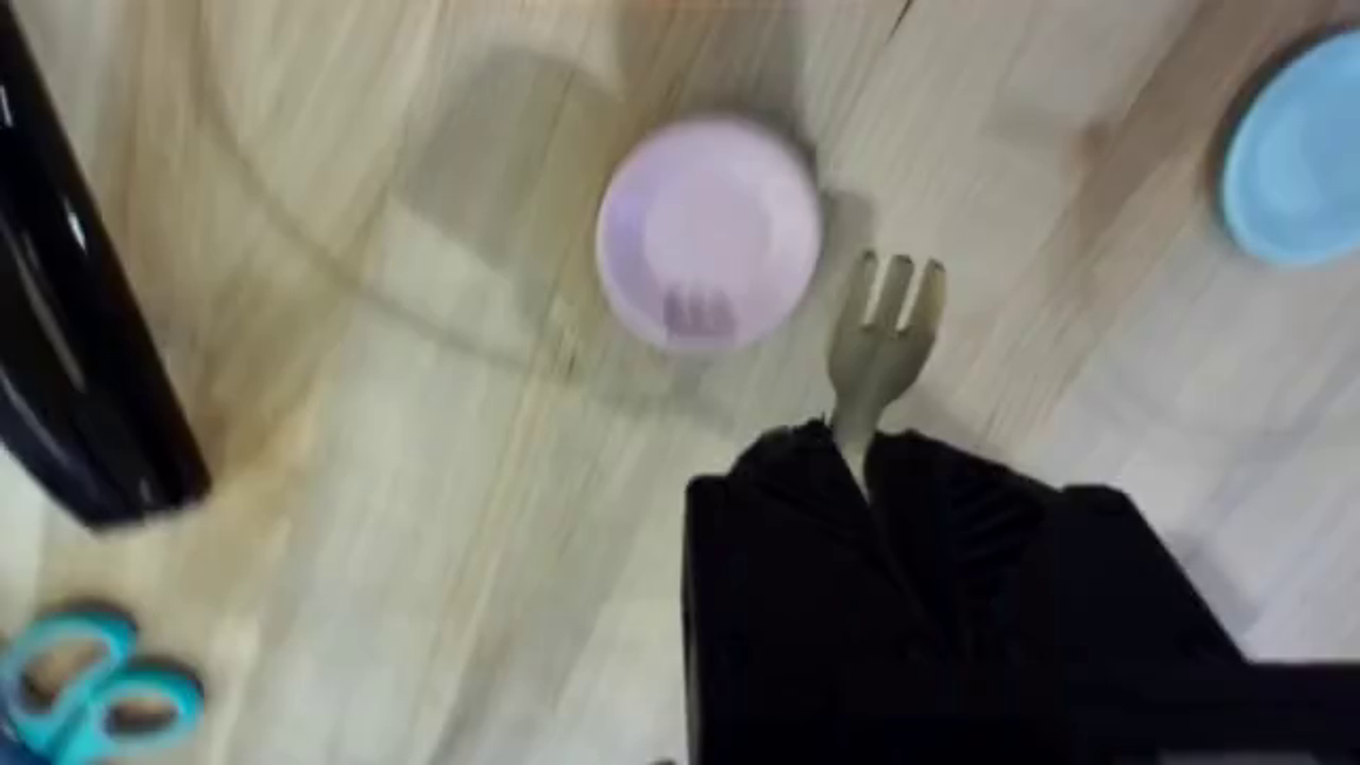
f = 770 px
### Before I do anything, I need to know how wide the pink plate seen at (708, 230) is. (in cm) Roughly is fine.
~8 centimeters

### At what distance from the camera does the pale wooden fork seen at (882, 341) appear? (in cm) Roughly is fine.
~20 centimeters

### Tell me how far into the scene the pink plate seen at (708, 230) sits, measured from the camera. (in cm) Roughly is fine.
~28 centimeters

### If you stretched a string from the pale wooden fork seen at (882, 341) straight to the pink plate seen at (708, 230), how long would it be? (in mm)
~99 millimeters

